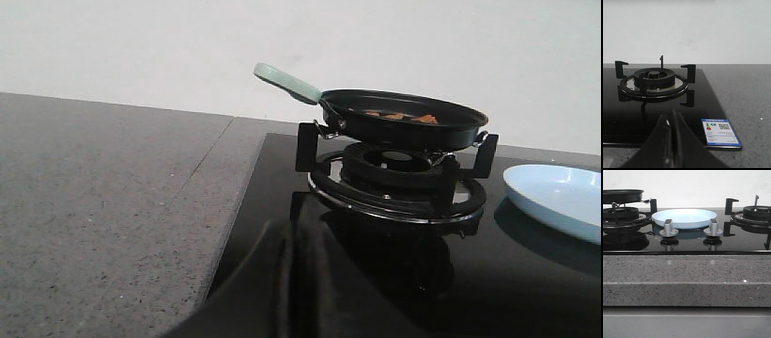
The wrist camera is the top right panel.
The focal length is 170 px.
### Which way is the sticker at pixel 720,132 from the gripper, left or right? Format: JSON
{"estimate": "right"}

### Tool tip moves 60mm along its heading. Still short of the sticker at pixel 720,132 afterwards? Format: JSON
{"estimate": true}

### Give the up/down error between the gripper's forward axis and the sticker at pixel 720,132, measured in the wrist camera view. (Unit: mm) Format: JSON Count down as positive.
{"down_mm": 98}

